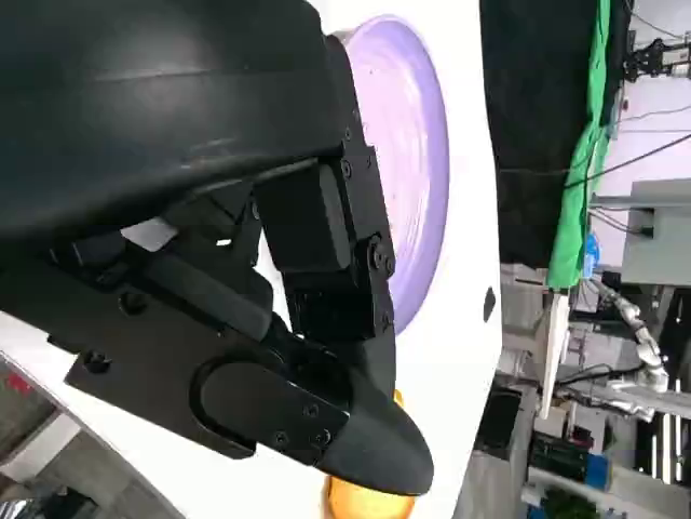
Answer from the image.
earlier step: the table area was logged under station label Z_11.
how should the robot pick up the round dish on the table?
grip it gently by the rim and keep it level so it doesn't tip.
what is distance of the point at column 412, row 239 to the camera
Measure in inches.
Roughly 13.5in.
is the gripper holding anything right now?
it doesn't look like it's clearly holding anything, though its finger overlaps an orange-yellow object in the view.
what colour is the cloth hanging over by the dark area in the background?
it's bright green.
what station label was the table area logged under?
station label Z_11
Depth reading at the plate at column 416, row 162 in inches?
Roughly 13.1in.
What is the depth value of the point at column 387, row 63 in inches?
Roughly 10.9in.
Now find how far the point at column 433, row 158 is from the plate at column 416, row 162. Measure in inches.
Roughly 0.8in.
